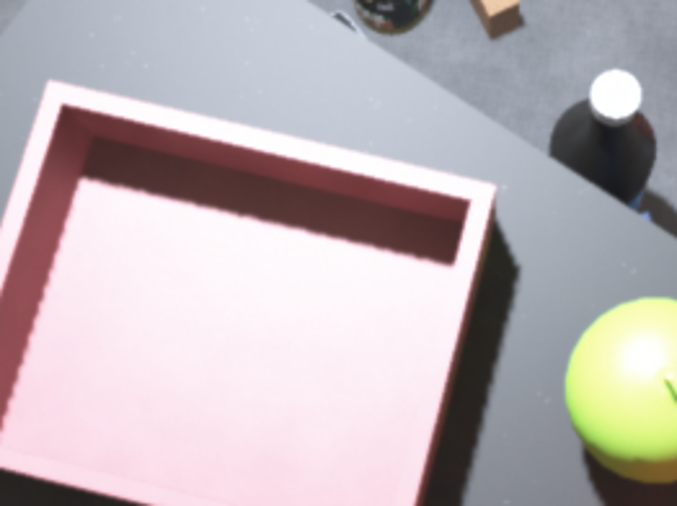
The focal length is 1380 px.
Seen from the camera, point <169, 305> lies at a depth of 22.4 inches.
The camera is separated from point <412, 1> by 45.0 inches.
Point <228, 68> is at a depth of 23.3 inches.
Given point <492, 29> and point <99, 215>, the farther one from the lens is point <492, 29>.
